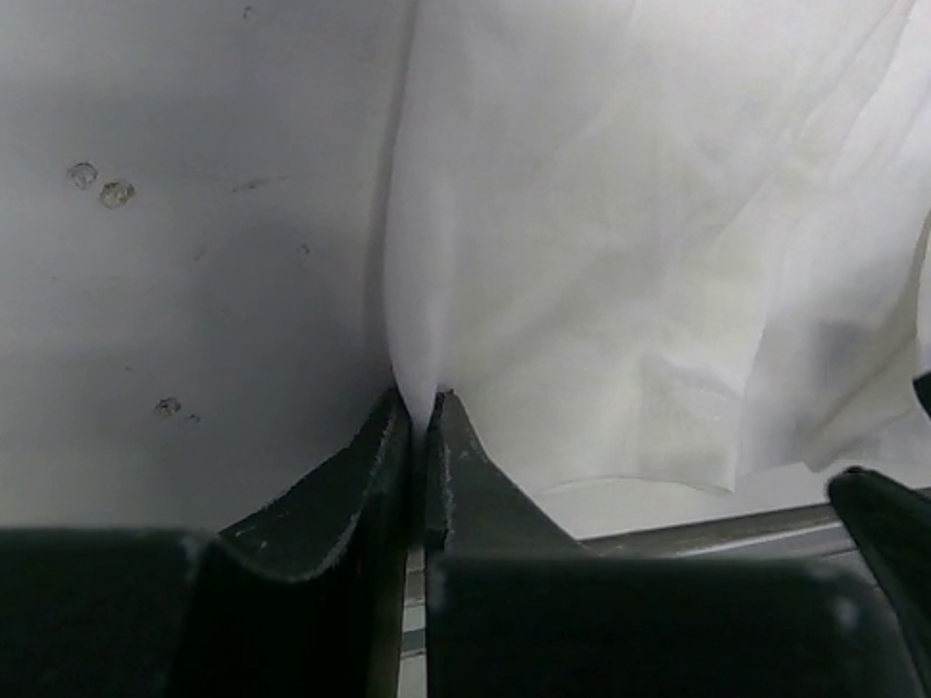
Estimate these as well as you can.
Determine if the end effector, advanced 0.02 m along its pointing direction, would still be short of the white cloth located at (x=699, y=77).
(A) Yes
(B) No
A
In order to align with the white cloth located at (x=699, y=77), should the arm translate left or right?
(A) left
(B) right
B
